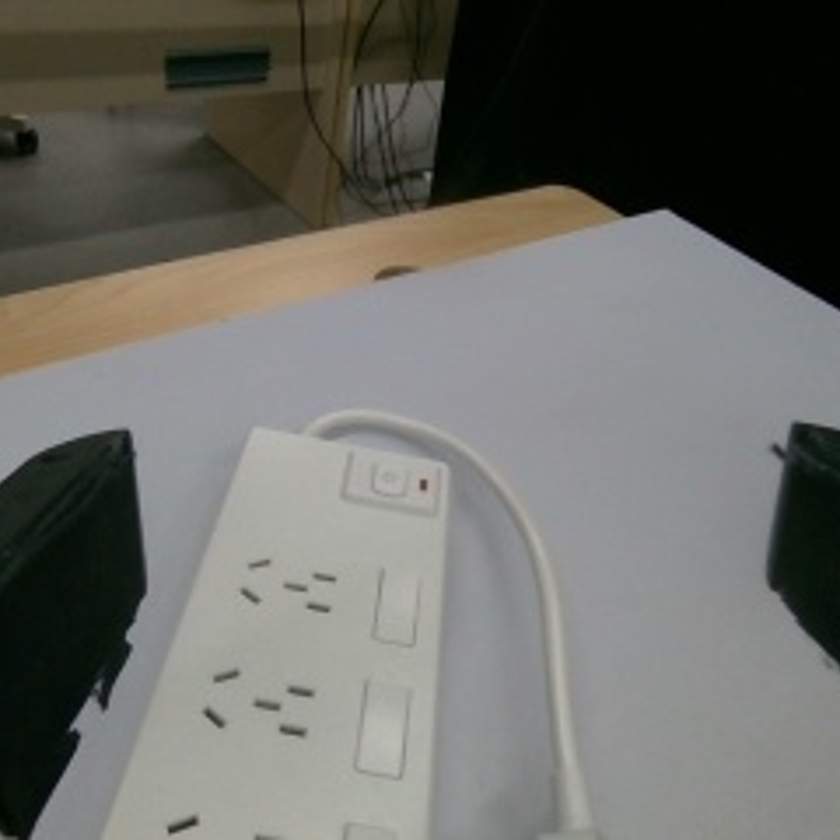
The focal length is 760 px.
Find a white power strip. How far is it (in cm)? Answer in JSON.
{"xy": [285, 754], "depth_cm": 21.7}
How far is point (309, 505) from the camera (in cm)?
28.8
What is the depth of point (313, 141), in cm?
164.0
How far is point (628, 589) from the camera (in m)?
0.31
